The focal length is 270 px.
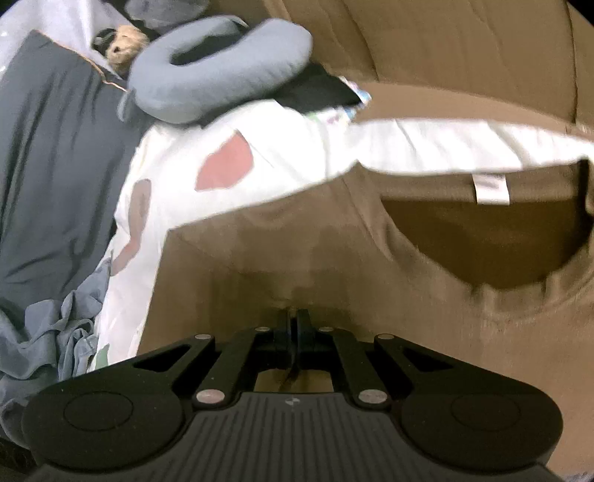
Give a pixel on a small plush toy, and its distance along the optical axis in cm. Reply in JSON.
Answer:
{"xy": [124, 46], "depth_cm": 35.0}

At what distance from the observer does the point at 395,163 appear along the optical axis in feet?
0.705

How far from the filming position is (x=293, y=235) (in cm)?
21.1

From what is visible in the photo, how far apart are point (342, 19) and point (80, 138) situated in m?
0.460

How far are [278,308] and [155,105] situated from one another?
1.084 feet

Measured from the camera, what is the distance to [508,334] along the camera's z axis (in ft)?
0.352

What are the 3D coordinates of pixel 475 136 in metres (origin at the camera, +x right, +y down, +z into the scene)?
(0.159, -0.101, 0.189)

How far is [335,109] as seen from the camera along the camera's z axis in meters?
0.322

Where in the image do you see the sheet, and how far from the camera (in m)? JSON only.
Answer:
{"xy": [260, 159], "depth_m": 0.266}

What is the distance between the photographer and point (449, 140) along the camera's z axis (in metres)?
0.200

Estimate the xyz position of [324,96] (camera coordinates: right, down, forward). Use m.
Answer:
(0.040, -0.205, 0.325)

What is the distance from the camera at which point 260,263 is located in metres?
0.212

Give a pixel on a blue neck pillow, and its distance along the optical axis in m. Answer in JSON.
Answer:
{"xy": [219, 67], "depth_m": 0.284}

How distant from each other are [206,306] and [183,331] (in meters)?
0.031

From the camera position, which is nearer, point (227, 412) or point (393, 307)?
point (227, 412)

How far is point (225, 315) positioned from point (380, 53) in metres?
0.400

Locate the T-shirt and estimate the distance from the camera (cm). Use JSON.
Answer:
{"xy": [371, 260], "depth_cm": 17.3}

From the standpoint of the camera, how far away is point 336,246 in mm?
190

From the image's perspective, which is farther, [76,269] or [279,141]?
[76,269]

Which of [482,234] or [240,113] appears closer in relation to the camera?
[482,234]

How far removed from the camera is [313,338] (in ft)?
0.330
